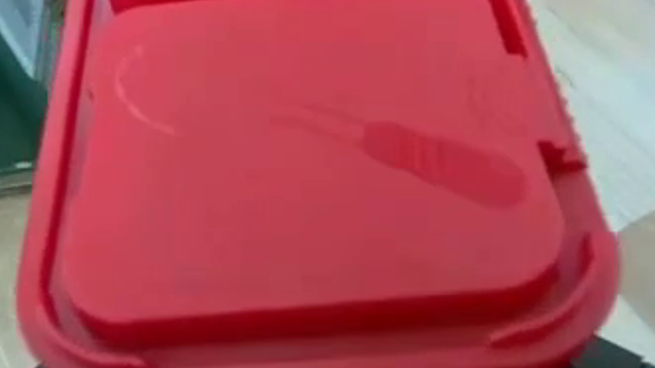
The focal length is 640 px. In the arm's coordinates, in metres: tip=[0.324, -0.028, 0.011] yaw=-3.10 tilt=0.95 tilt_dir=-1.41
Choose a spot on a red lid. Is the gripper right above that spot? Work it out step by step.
Red lid: pixel (309, 159)
Going straight down, the gripper lands at: (328, 314)
Error right in the picture: about 0.003 m
Error up in the picture: about -0.009 m (measured in the arm's xy plane; from this camera angle, the point appears above the landing spot)
Picture right, in the arm's axes = (cos(yaw), sin(yaw)) = (cos(-3.10), sin(-3.10)) = (-0.999, -0.042)
Picture up, in the arm's axes = (-sin(yaw), cos(yaw)) = (0.042, -0.999)
Move = error right * picture right + error up * picture up = 0.003 * (-0.999, -0.042) + (-0.009) * (0.042, -0.999) = (-0.003, 0.009) m
Target = tip + move = (0.324, -0.028) + (-0.003, 0.009) = (0.321, -0.019) m
Length of the move = sqrt((-0.003)^2 + 0.009^2) = 0.009 m
Lined up (within 0.02 m)? 0.009 < 0.02, so yes
